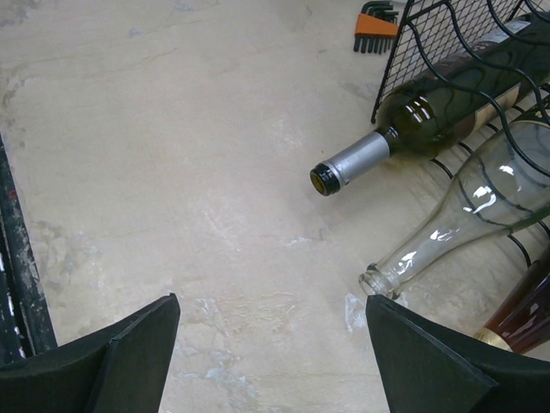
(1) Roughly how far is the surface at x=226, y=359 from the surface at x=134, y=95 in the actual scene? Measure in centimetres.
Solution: approx. 30.4 cm
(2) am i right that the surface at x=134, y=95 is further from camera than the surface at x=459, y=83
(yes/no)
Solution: yes
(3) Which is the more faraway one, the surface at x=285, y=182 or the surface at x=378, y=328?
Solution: the surface at x=285, y=182
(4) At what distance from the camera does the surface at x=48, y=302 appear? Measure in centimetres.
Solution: approx. 33.9 cm
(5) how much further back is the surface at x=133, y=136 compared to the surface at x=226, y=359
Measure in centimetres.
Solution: approx. 9.0 cm
